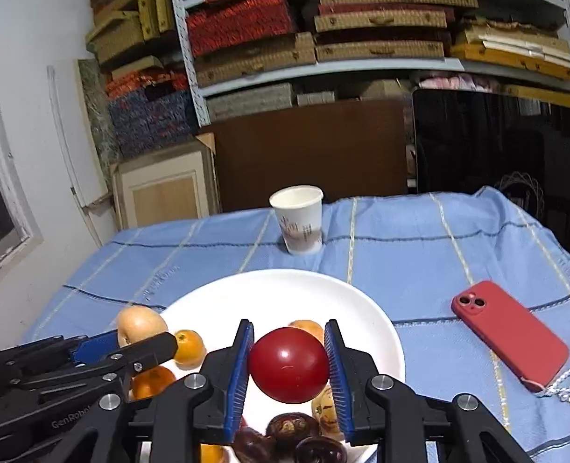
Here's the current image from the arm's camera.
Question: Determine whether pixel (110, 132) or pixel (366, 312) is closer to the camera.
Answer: pixel (366, 312)

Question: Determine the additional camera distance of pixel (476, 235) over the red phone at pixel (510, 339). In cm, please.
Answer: 16.7 centimeters

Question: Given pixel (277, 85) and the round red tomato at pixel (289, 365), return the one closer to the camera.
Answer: the round red tomato at pixel (289, 365)

